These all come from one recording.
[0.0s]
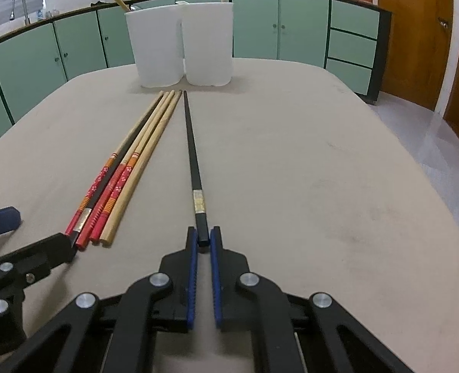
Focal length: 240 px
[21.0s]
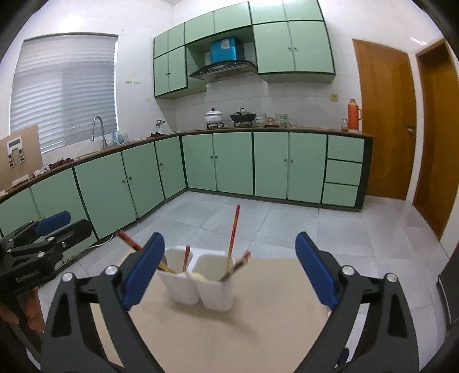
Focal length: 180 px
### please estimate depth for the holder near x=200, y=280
10.5 inches

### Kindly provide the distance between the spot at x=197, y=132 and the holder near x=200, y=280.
74.6 inches

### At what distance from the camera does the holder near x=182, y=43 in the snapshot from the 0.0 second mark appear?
11.0 inches

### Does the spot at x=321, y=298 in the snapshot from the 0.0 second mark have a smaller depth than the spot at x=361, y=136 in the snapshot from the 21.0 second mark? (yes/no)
yes

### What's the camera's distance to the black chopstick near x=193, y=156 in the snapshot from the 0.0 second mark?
7.4 inches

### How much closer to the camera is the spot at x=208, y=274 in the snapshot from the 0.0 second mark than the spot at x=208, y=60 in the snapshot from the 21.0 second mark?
75.7 inches

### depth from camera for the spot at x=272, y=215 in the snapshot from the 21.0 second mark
63.5 inches

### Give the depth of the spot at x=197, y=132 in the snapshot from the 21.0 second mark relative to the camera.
76.9 inches

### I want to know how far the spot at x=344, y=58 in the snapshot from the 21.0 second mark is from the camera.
51.8 inches

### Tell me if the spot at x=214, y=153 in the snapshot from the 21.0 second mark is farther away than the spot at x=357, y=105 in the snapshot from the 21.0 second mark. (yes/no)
yes

